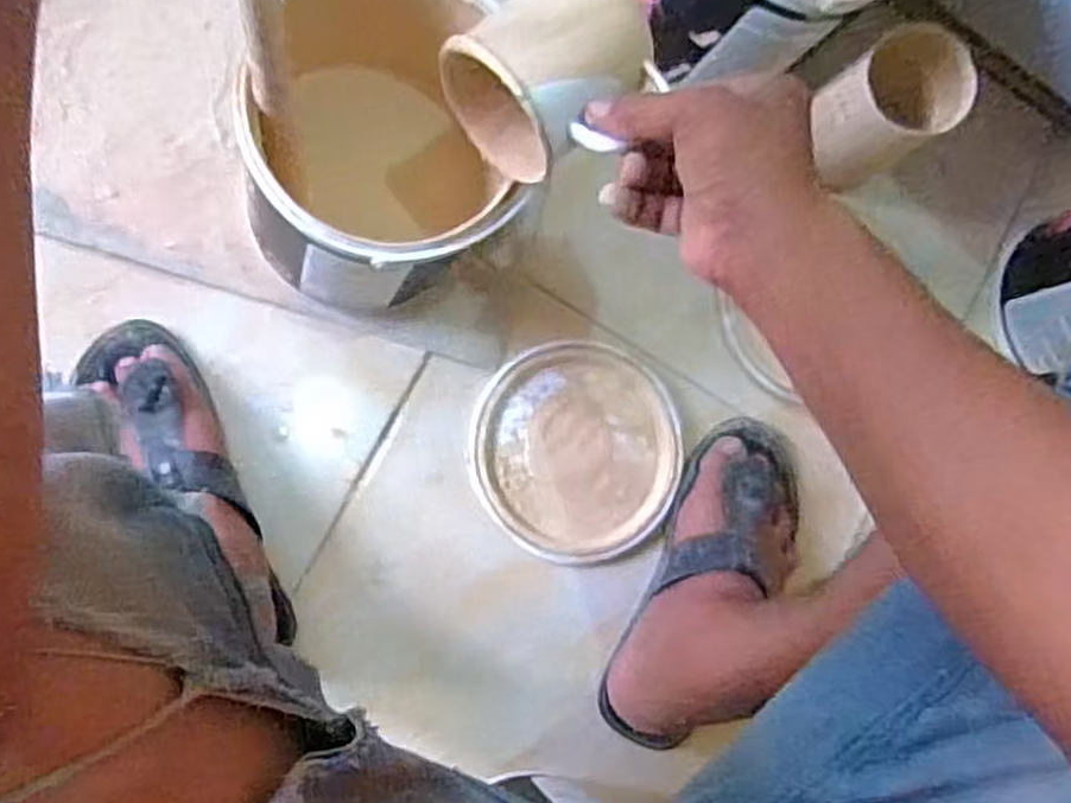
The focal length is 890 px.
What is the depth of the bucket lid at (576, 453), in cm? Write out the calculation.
Opposite edges: (576, 341), (576, 566)
Physical size ~ 18.5 cm
Size in pixels = 566 - 341 = 225 px
Distance = focal length * physical size / size in pixels = 890 * 18.5 / 225 = 73.2 cm
